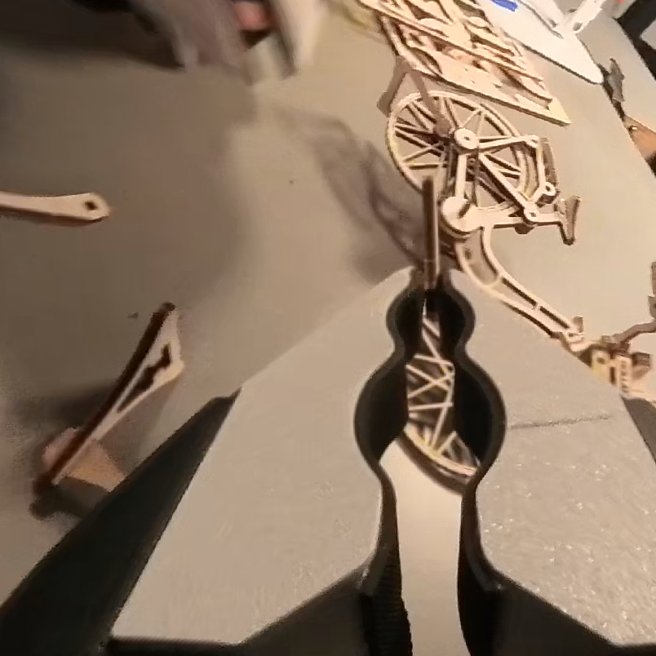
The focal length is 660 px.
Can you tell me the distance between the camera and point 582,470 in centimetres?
7.9

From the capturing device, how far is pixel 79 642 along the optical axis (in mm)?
69

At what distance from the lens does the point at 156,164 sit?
22.6 cm

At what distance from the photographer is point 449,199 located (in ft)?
0.830

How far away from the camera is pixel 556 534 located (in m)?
0.071

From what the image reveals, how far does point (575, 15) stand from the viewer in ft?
1.805

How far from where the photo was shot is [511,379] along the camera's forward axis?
0.314 ft

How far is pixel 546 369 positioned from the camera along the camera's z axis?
0.097 meters

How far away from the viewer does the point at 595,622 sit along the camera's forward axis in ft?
0.202
